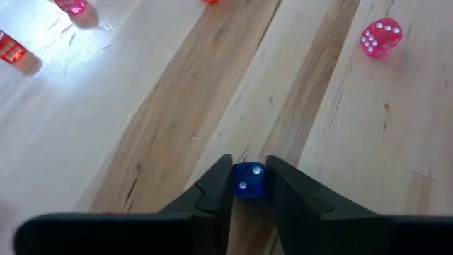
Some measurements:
Query: Judging by the image, how wide do you think the small translucent blue die at (248, 180) is?
Result: 12 mm
Query: Judging by the image, how wide do you think the pink die at (380, 37) is?
Result: 22 mm
Query: So how far away from us is the small translucent blue die at (248, 180) in this picture?
Result: 88 mm
